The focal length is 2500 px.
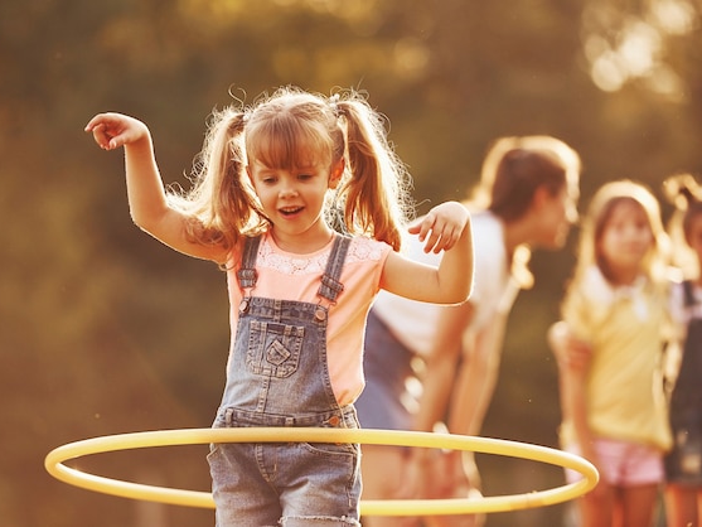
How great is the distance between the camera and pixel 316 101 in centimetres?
578

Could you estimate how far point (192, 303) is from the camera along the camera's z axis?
26.0 m

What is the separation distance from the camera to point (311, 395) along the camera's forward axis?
541 cm

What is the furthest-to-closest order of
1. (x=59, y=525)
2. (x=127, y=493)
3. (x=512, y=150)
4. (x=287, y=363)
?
(x=59, y=525), (x=512, y=150), (x=127, y=493), (x=287, y=363)

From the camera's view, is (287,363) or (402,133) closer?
(287,363)

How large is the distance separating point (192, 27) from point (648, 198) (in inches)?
606

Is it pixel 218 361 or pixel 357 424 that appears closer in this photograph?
pixel 357 424

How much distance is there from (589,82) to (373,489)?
62.0ft

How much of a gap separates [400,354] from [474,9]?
18351 mm

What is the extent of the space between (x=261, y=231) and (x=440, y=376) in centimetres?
353

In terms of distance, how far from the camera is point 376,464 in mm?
8637

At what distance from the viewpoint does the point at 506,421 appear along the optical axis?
89.1 ft

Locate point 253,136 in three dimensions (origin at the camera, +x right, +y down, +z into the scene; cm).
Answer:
(-22, -28, 561)

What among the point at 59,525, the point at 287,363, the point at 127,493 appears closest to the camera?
the point at 287,363

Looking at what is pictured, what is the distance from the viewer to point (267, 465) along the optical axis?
539cm

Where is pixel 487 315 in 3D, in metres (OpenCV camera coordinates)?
(0.52, 0.20, 9.62)

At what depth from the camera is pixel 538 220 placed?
980cm

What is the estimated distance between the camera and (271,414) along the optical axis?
5389 millimetres

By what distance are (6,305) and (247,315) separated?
18406 millimetres

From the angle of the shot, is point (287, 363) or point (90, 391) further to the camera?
point (90, 391)

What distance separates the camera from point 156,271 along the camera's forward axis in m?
26.2

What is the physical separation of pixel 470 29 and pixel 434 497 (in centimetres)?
1765

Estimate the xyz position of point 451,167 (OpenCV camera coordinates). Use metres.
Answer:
(1.09, -1.04, 27.01)
